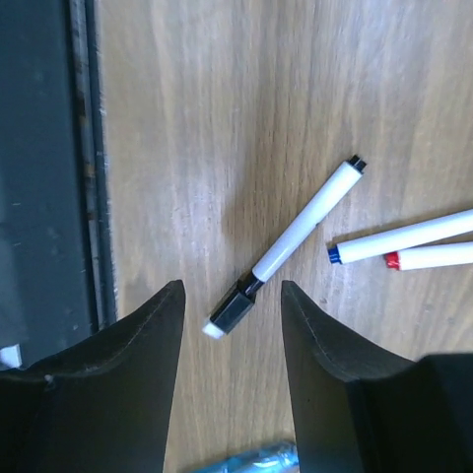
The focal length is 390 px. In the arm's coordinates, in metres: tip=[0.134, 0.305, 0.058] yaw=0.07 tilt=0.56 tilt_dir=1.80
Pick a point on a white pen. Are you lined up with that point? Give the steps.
White pen: pixel (238, 301)
Going straight down, the gripper lands at: (243, 250)
Gap right in the image ≈ -0.002 m
Gap up in the image ≈ -0.023 m
Image right, in the arm's axes = (cos(yaw), sin(yaw)) = (cos(0.07), sin(0.07)) = (0.998, 0.070)
Image up, in the arm's axes = (-sin(yaw), cos(yaw)) = (-0.070, 0.998)
Move = gap right × image right + gap up × image up = -0.002 × (0.998, 0.070) + (-0.023) × (-0.070, 0.998) = (0.000, -0.023) m
Target = tip + move = (0.134, 0.305) + (0.000, -0.023) = (0.134, 0.282) m
Length of the move = √(0.000² + (-0.023)²) = 0.023 m
Lined up (within 0.02 m)? 0.023 ≥ 0.02, so no
